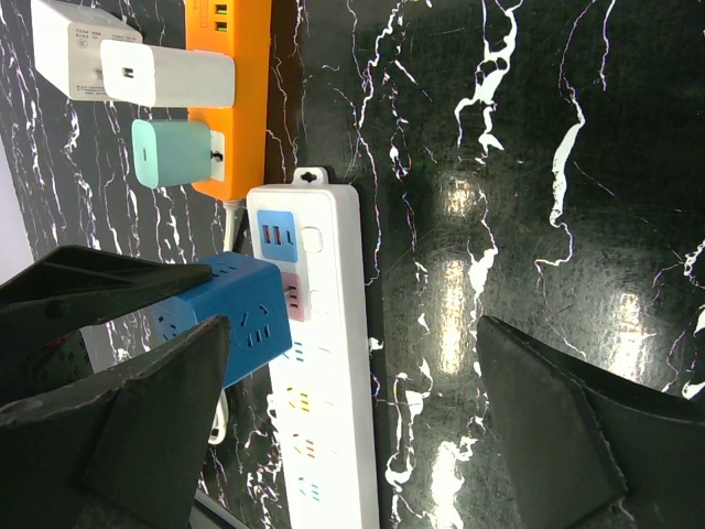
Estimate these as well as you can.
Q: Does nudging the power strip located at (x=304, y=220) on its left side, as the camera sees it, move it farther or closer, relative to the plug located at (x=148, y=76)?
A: farther
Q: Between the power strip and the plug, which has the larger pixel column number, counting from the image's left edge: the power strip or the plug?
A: the power strip
